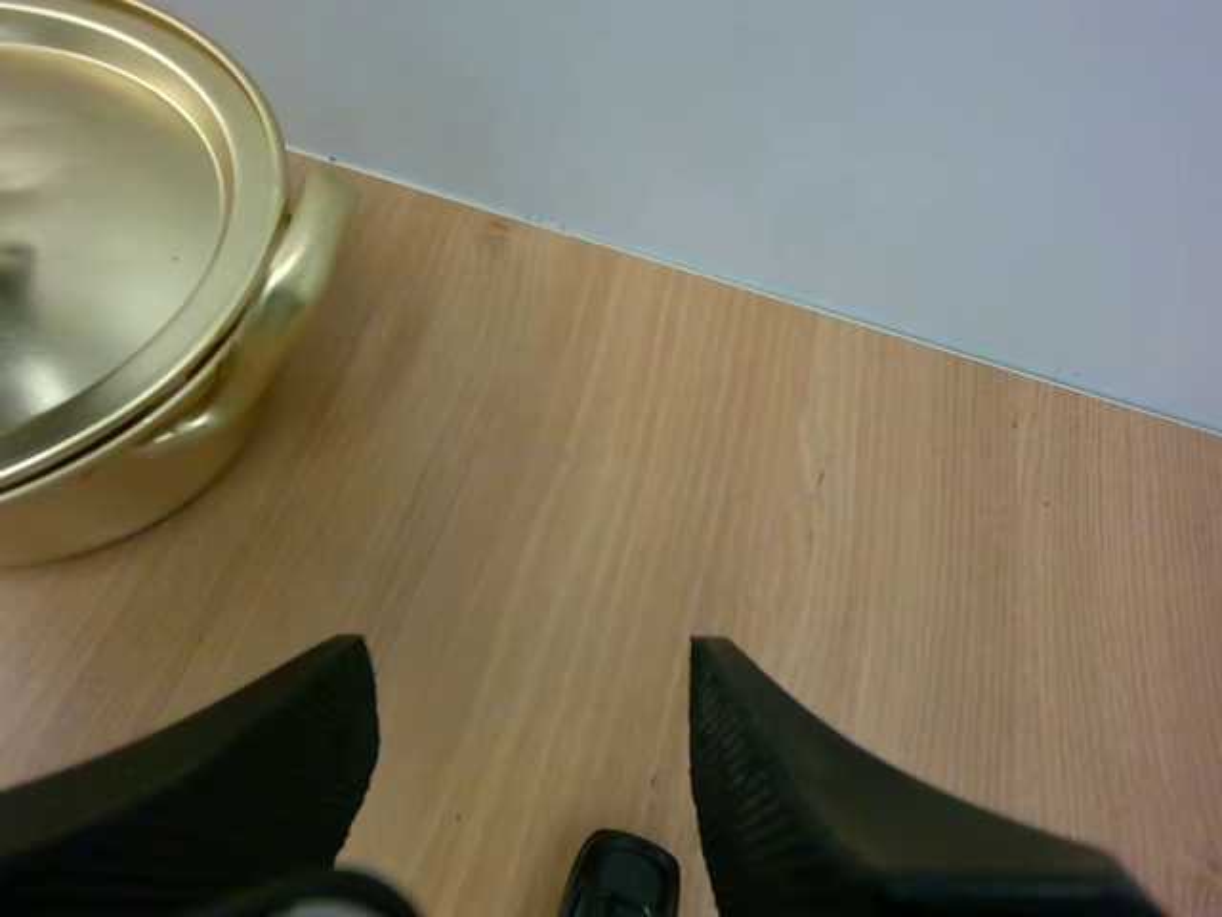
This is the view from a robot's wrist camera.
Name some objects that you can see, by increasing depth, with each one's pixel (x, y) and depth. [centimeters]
- black plastic object: [615, 874]; 17.7 cm
- gold metal pot: [157, 270]; 17.7 cm

